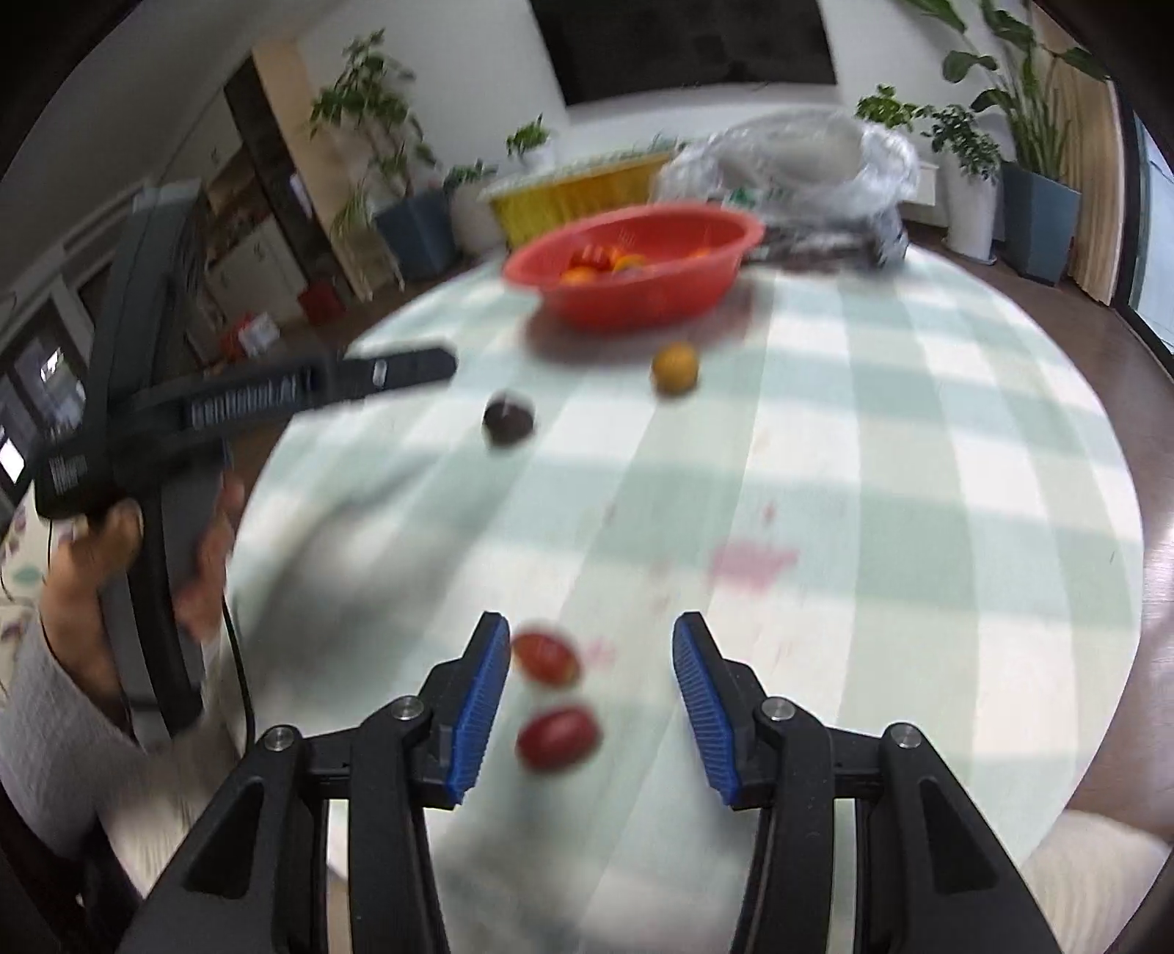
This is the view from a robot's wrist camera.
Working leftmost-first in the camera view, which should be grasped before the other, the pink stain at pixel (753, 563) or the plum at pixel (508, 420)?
the plum

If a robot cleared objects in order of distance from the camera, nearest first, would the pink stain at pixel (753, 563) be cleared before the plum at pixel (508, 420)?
yes

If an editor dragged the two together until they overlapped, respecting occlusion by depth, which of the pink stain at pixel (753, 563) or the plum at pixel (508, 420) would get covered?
the plum

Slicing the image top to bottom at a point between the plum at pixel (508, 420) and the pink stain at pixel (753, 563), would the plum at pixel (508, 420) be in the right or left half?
left

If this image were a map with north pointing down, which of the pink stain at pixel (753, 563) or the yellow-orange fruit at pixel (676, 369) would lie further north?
the pink stain

